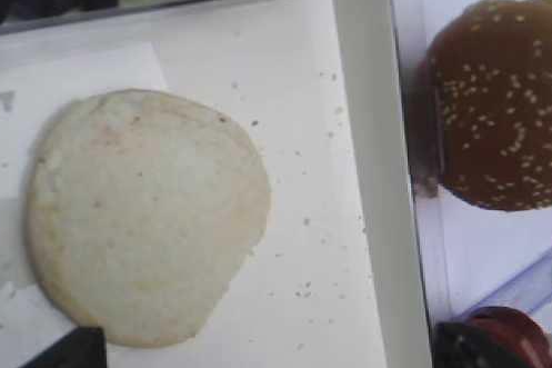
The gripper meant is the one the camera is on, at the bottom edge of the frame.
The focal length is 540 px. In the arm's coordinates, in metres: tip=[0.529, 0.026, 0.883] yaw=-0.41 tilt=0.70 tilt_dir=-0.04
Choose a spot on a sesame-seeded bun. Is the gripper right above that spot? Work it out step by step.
Sesame-seeded bun: pixel (527, 71)
Spot straight below the gripper: (115, 293)
Gap right in the picture ≈ 0.139 m
Gap up in the picture ≈ 0.078 m
Picture right, in the arm's axes = (cos(yaw), sin(yaw)) = (cos(-0.41), sin(-0.41)) = (0.917, -0.399)
Picture up, in the arm's axes = (-sin(yaw), cos(yaw)) = (0.399, 0.917)
Move = gap right * picture right + gap up * picture up = 0.139 * (0.917, -0.399) + 0.078 * (0.399, 0.917) = (0.159, 0.016) m
New position = tip + move = (0.529, 0.026) + (0.159, 0.016) = (0.688, 0.042) m
Distance to move = sqrt(0.159^2 + 0.016^2) = 0.160 m
Lined up (within 0.02 m)? 0.160 >= 0.02, so no
